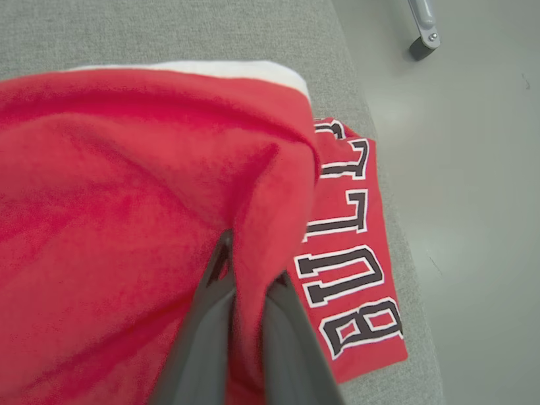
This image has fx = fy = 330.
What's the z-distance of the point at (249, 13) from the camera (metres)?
0.237 m

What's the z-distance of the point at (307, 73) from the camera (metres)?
0.239 m

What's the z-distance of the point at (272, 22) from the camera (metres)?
0.244 m

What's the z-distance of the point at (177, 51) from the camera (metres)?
0.205 m

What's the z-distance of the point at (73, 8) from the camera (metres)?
0.185 m

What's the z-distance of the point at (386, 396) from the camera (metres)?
0.203 m

